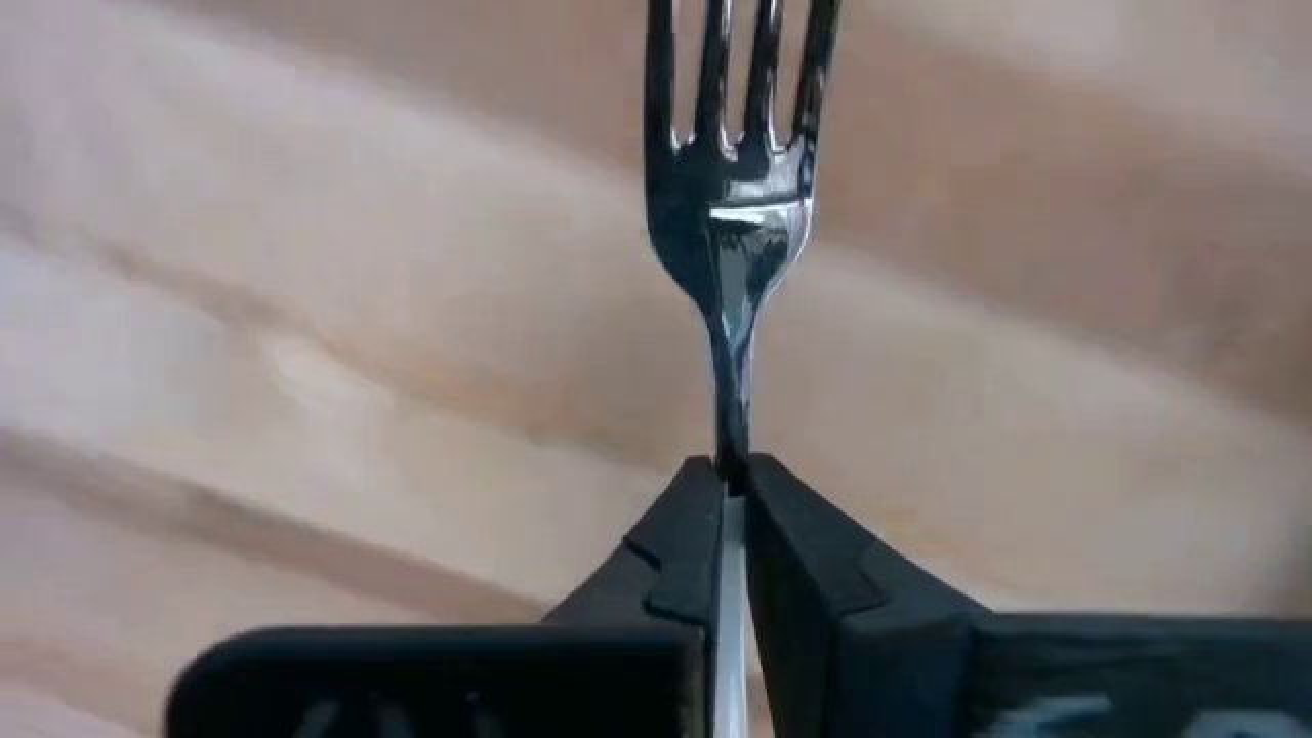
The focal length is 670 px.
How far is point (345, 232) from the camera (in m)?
0.13
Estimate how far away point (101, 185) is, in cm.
12.5
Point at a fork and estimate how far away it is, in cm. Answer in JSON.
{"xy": [730, 187], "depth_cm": 10.4}
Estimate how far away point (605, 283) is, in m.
0.13
